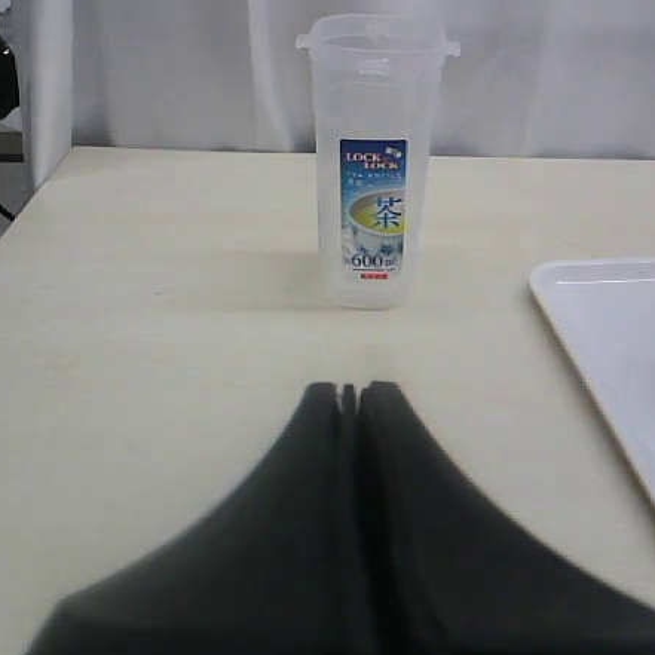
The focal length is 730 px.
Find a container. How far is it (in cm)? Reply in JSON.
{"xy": [376, 63], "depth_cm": 38.0}
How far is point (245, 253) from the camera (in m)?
0.53
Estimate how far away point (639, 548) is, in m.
0.32
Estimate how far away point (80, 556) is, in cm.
31.2
